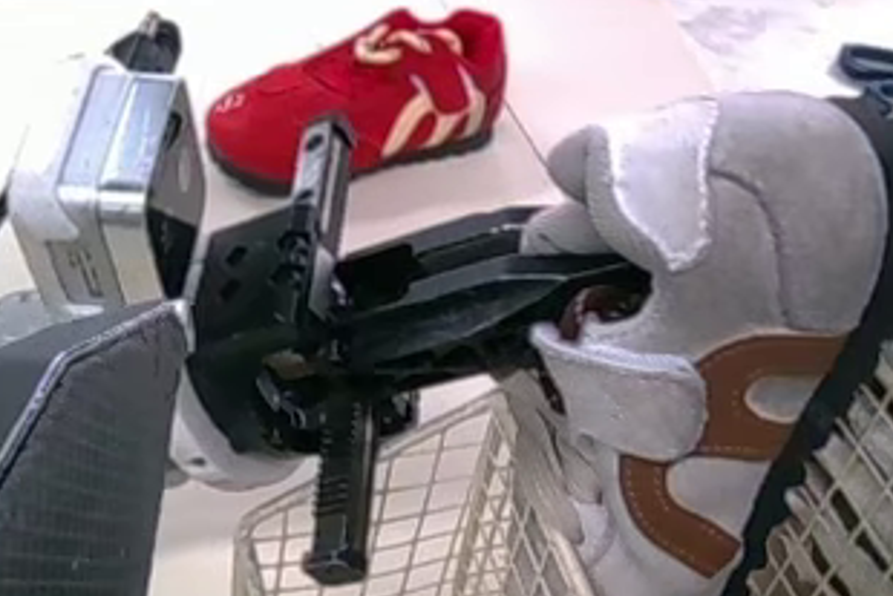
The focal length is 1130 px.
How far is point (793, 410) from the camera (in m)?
0.222
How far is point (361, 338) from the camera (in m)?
0.254
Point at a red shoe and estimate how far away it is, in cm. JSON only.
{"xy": [419, 87], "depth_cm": 56.1}
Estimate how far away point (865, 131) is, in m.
0.205
